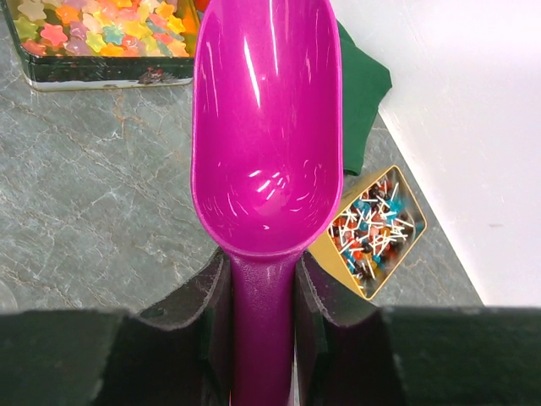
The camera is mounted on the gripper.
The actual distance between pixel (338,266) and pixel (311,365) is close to 35.6 centimeters.
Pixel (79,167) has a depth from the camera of 31.3 centimeters.
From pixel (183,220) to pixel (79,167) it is 11.2 centimeters.
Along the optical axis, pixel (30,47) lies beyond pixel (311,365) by 22.9 centimeters.
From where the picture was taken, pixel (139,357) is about 4.2 centimeters away.
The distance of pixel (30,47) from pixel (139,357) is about 36.6 centimeters.
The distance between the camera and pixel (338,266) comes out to 41.5 centimeters.
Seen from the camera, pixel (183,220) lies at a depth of 35.8 centimeters.
